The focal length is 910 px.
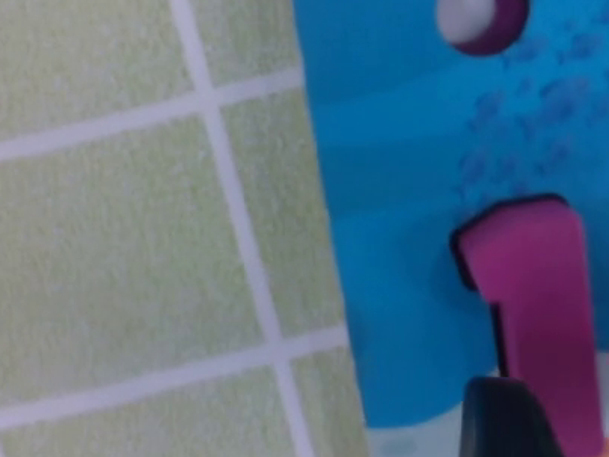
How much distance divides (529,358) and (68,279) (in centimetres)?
6.6

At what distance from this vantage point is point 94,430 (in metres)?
0.14

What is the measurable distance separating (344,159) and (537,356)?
0.123 feet

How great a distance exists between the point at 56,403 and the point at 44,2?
0.06 meters

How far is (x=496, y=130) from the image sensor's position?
12.2cm

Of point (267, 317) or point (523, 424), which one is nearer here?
point (523, 424)

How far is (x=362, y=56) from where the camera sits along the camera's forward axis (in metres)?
0.12

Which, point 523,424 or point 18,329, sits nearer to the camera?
point 523,424

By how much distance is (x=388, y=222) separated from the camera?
0.411 feet

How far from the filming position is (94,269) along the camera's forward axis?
132 mm

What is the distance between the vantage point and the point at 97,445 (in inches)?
5.44

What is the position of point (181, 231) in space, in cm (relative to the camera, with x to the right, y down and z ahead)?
(-1.8, 0.0, 13.1)

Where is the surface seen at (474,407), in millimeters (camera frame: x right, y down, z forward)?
(19, 20, 102)

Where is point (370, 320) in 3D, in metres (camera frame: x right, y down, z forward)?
(0.009, 0.013, 0.128)

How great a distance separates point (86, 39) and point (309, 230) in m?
0.04

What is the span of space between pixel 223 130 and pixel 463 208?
1.37 inches

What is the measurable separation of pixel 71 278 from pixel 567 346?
2.77 inches

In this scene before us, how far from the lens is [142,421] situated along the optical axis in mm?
137

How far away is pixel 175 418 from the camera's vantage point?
0.14 m

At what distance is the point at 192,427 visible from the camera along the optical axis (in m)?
0.14
